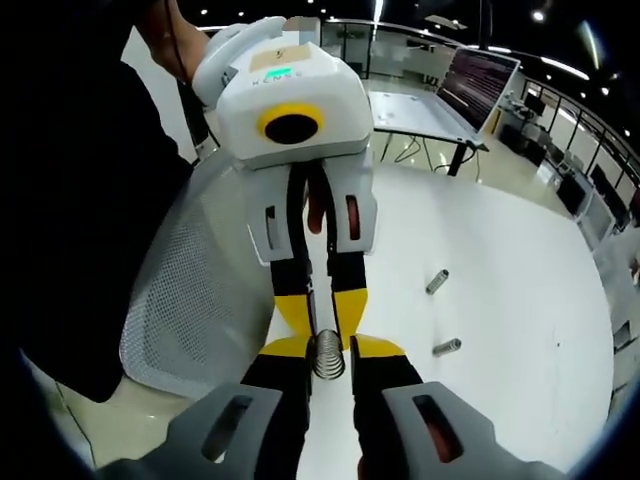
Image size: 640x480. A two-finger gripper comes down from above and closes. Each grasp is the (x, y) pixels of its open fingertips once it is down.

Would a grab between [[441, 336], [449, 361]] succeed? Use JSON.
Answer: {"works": true}

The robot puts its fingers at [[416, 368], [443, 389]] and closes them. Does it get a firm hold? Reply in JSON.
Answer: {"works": false, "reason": "misses"}

